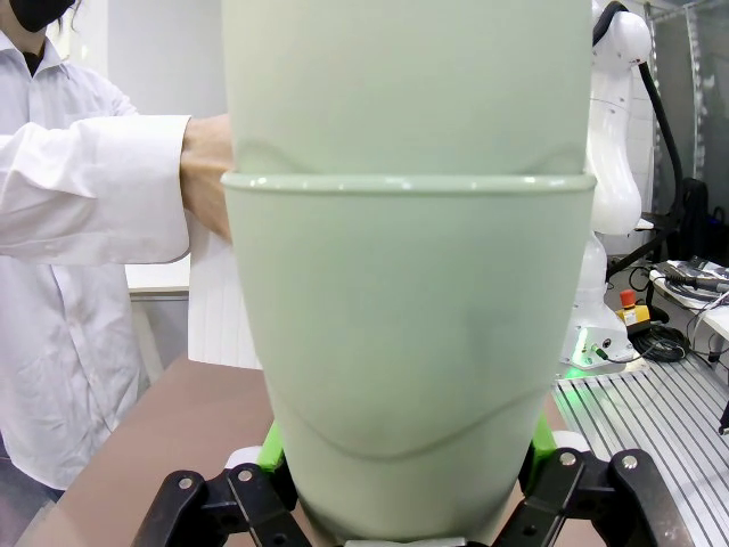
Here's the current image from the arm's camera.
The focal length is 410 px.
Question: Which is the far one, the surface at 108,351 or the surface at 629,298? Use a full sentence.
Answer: As for the surface at 108,351 and the surface at 629,298, the farther away is the surface at 629,298.

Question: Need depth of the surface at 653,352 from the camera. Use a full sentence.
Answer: The camera depth at the surface at 653,352 is 79 cm.

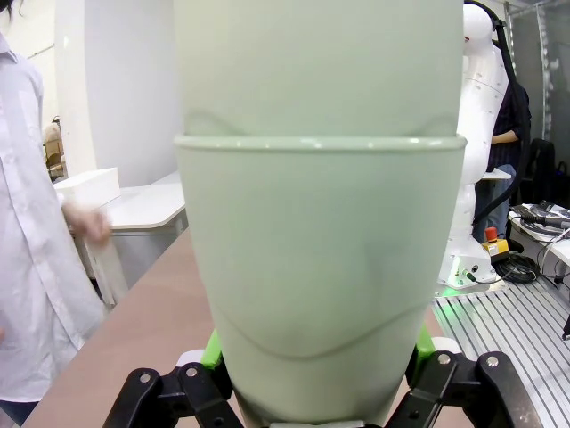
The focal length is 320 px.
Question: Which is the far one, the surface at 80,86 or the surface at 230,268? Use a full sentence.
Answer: As for the surface at 80,86 and the surface at 230,268, the farther away is the surface at 80,86.

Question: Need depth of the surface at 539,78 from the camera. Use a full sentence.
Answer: The camera depth at the surface at 539,78 is 267 cm.

